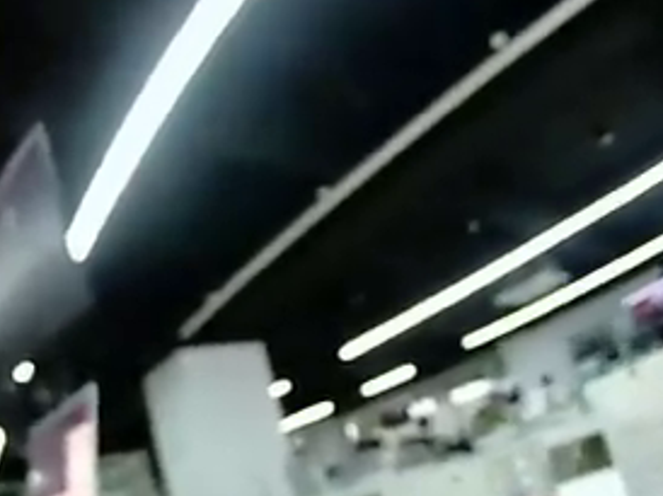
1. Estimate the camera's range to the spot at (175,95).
2.19 m
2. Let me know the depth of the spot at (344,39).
2.63 m
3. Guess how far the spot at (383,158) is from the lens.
3.25 m
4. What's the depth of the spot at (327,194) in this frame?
3.51 m
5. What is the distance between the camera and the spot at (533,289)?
5.26 m
